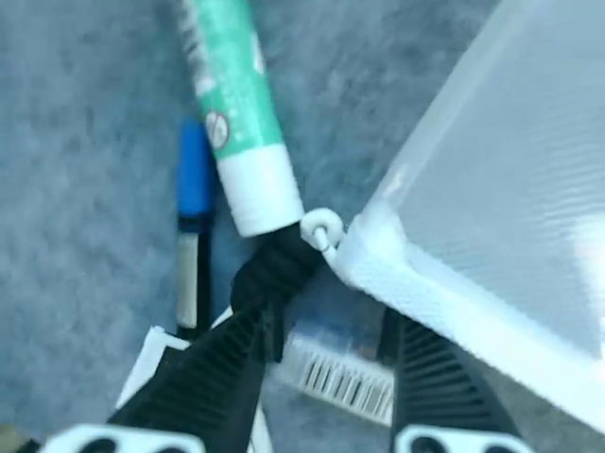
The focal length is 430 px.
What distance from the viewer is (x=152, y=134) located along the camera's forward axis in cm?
13.5

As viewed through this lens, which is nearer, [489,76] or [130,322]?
[489,76]

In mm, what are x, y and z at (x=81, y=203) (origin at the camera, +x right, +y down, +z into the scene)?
(-78, -8, 143)

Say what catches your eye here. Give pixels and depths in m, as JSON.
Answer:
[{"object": "barcoded packet", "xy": [338, 375], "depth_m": 0.119}]

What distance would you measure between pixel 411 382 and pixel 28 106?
14.5cm

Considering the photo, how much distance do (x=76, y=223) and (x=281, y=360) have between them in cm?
8.4

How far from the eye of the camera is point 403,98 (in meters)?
0.119

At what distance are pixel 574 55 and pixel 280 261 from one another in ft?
0.319

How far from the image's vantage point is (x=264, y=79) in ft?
0.404

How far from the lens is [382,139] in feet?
0.399

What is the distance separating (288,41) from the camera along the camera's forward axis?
12.2 cm

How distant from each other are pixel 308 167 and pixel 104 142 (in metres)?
0.068

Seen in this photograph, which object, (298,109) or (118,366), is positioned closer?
(298,109)

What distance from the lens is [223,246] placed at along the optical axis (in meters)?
0.142

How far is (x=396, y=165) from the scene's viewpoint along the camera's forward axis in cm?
12.3

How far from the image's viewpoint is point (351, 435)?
138mm

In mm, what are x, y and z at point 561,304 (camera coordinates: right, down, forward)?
(71, 22, 122)

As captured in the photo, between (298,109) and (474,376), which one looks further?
(298,109)
